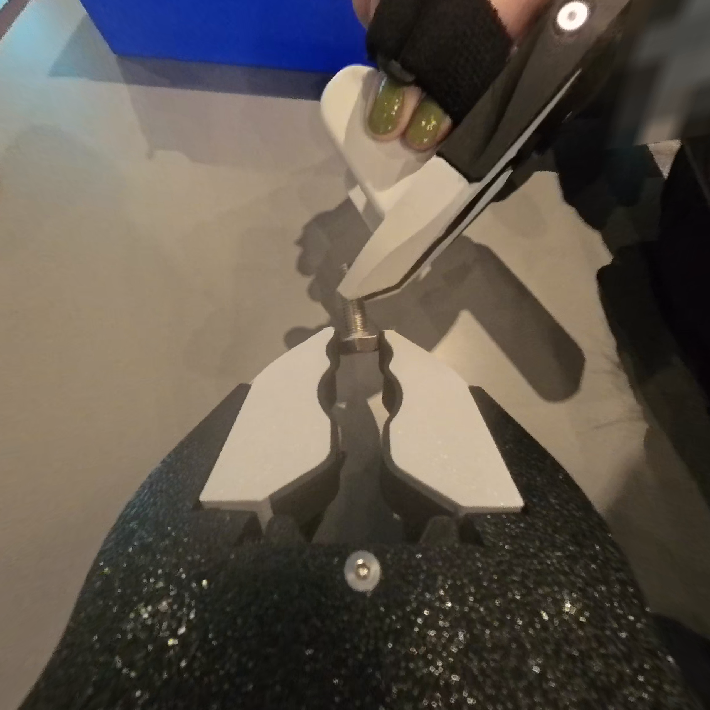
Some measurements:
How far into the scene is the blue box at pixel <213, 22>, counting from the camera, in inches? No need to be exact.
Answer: 10 in from the camera.
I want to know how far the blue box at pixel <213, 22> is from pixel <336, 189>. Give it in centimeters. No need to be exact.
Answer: I get 18 cm.
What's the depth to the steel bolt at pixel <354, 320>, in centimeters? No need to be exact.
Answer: The camera is 12 cm from the steel bolt at pixel <354, 320>.
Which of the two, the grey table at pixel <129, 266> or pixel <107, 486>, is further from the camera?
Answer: The grey table at pixel <129, 266> is further away.
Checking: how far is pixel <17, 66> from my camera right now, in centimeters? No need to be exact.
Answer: 27 cm or so.
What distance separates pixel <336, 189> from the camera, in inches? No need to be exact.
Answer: Roughly 9 in.
